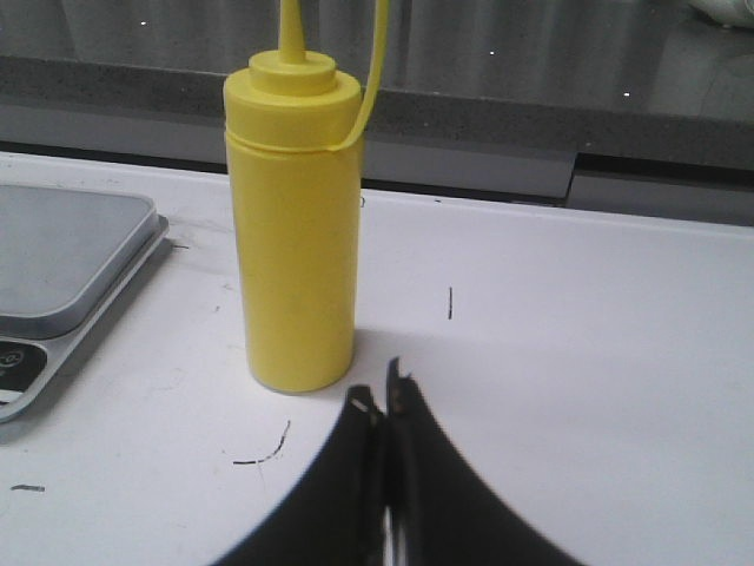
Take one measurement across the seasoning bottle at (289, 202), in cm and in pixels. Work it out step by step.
Real span ~ 17.5 cm
Opposite edges: (270, 388), (306, 50)
Span in pixels = sqrt((306 - 270)**2 + (388 - 50)**2) = 340 px
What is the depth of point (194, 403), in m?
0.312
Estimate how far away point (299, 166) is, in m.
0.247
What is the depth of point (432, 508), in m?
0.072
